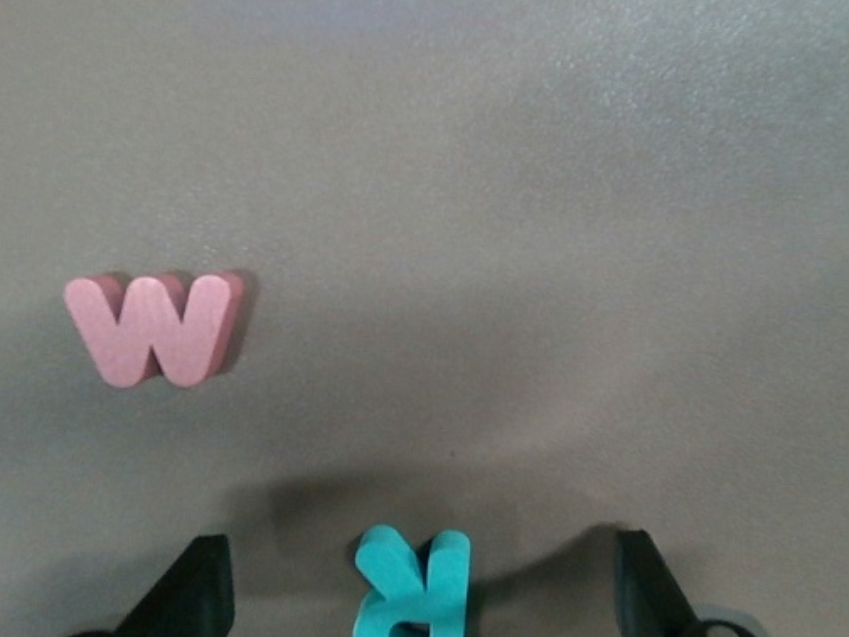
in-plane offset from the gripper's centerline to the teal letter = 0.1 cm to the left, then 0.9 cm down
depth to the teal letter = 14.6 cm
